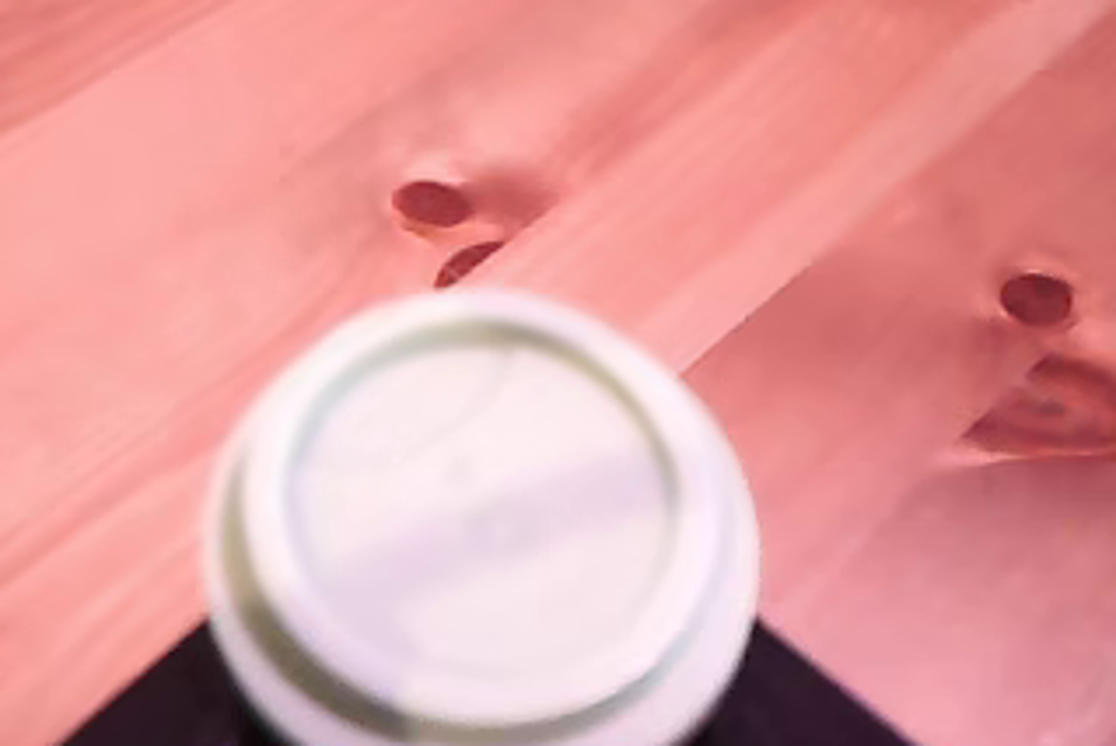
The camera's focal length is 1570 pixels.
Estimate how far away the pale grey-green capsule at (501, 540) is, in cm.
9.4
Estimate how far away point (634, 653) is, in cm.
8.7
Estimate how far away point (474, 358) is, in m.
0.101
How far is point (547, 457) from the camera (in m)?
0.096
